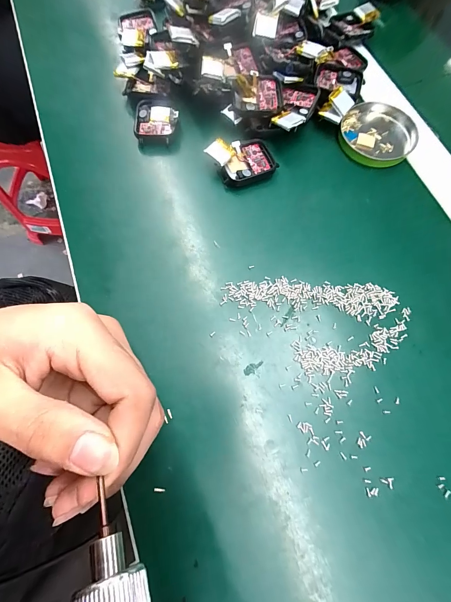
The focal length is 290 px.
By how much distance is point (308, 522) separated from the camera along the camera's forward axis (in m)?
0.168

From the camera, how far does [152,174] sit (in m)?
0.247

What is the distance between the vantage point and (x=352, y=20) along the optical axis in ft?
1.006

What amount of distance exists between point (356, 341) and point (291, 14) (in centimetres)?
30.9

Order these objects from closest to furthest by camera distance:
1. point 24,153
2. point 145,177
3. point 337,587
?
point 337,587, point 145,177, point 24,153

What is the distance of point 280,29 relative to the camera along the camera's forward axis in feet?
0.912

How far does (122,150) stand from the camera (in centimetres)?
25.3

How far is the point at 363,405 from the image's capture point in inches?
7.37

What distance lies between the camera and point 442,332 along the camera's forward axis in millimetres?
204

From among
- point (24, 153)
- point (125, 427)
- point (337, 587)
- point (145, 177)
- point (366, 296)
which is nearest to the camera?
point (125, 427)

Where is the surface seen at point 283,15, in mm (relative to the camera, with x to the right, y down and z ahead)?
(55, -271, 271)

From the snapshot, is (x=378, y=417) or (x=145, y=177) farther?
(x=145, y=177)

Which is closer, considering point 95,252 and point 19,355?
point 19,355

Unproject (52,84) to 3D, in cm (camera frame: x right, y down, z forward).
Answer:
(-17.3, -21.7, 28.5)

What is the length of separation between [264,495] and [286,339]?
0.096 meters

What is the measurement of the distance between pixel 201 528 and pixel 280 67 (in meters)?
0.346

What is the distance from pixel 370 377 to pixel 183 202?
0.195 meters

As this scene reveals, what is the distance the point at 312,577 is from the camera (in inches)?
6.25

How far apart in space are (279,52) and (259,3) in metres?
0.049

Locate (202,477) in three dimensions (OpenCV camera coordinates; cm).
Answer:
(-1.4, 10.9, 17.6)

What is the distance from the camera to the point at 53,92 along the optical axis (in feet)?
0.923

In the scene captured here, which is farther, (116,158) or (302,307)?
(116,158)
